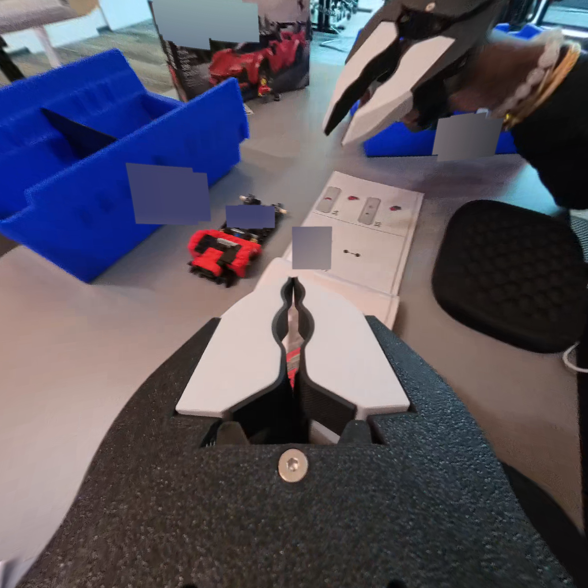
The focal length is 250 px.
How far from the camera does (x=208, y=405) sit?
0.07m

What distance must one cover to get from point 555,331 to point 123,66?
603 mm

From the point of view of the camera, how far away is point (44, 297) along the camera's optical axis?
25.2 cm

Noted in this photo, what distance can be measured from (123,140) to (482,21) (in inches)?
11.19

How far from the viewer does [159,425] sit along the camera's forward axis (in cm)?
6.1

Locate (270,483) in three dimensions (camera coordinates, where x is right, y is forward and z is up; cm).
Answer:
(-0.5, 4.7, -3.6)

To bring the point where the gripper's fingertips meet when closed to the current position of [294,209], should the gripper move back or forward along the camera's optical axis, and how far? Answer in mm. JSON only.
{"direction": "forward", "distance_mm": 177}

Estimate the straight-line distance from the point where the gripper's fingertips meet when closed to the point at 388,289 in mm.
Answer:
143

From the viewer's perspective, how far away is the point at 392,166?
0.37 metres

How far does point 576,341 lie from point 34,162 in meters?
0.61

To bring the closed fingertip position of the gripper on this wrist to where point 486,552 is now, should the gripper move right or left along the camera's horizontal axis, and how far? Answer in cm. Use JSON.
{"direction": "right", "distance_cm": 3.1}

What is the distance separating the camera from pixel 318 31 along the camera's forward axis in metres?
3.12

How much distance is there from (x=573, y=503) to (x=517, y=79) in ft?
1.06

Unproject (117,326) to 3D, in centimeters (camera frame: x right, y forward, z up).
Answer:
(-16.8, 23.4, -3.0)

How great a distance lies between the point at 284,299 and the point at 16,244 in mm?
379

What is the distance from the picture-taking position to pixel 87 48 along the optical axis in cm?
297.5

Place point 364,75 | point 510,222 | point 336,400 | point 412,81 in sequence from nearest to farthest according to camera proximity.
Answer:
1. point 336,400
2. point 412,81
3. point 364,75
4. point 510,222

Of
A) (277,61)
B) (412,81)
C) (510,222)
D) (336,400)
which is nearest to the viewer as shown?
(336,400)

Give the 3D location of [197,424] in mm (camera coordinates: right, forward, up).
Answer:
(-24, 61, -32)

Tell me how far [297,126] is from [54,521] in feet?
1.82

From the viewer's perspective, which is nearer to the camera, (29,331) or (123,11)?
(29,331)

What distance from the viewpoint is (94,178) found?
0.21 metres

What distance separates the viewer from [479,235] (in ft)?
0.87

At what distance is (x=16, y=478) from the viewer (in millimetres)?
171

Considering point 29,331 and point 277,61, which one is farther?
point 277,61

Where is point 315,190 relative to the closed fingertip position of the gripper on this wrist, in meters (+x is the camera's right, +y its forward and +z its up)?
(0.030, 0.200, 0.136)

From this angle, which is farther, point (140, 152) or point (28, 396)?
point (140, 152)
